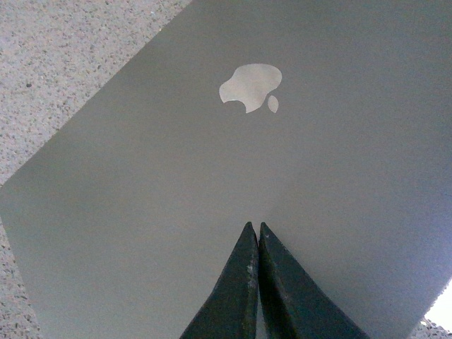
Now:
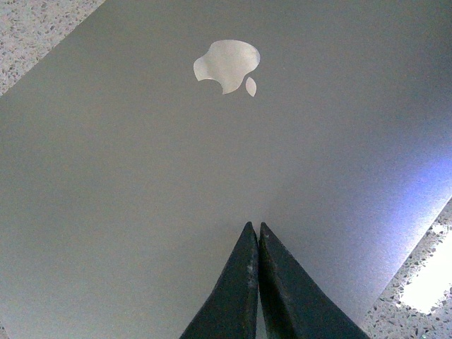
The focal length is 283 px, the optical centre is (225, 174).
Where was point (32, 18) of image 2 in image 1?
[81, 58]
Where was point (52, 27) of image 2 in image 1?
[99, 67]
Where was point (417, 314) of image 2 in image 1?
[437, 333]
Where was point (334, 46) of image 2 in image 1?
[355, 88]
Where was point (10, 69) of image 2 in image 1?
[64, 104]
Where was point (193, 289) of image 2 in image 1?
hidden
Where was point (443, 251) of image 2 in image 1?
out of view
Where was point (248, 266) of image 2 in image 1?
on the gripper
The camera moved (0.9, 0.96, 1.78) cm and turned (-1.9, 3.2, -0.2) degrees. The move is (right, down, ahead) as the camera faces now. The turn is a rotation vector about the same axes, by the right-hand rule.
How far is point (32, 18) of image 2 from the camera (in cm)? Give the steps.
Match in image 1: (81, 58)
Lens distortion: small
Corrected for the turn = (81, 58) rotated by (1.9, -3.2, 0.2) degrees = (59, 42)
Disparity in x = 59 - 32 = 27 px
Pixels from centre = 59 - 225 = -166 px
Depth = (focal length * move right - pixels from centre * move ahead) / disparity = (283 * 0.9 - (-166) * 1.78) / 27 = (254.7 - (-295.48)) / 27 = 550.18 / 27 = 20.4 cm
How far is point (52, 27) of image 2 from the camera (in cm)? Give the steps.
Match in image 1: (99, 67)
Lens distortion: small
Corrected for the turn = (99, 67) rotated by (1.9, -3.2, 0.2) degrees = (78, 53)
Disparity in x = 78 - 52 = 26 px
Pixels from centre = 78 - 225 = -147 px
Depth = (focal length * move right - pixels from centre * move ahead) / disparity = (283 * 0.9 - (-147) * 1.78) / 26 = (254.7 - (-261.66)) / 26 = 516.36 / 26 = 19.9 cm
